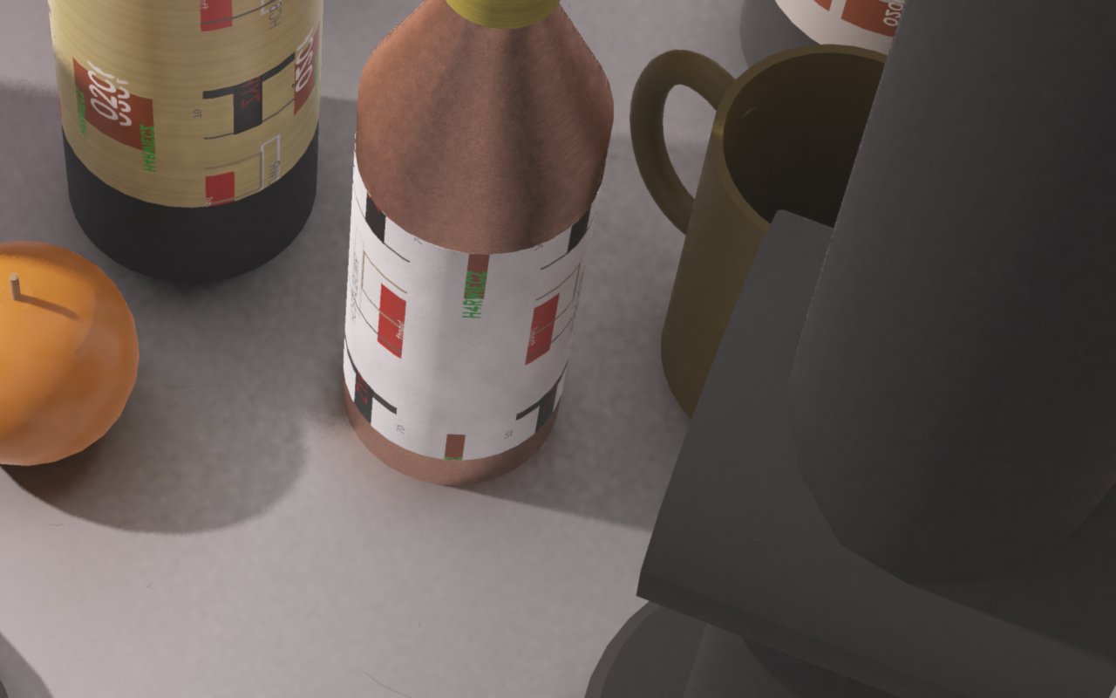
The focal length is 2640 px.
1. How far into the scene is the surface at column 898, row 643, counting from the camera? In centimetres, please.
53.7 cm
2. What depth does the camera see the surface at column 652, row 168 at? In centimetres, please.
78.4 cm
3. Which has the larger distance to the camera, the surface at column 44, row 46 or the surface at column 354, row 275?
the surface at column 44, row 46
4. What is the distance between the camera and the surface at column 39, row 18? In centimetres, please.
83.7 cm
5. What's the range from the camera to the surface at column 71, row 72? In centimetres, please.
72.7 cm
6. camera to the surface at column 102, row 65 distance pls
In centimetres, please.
71.0 cm
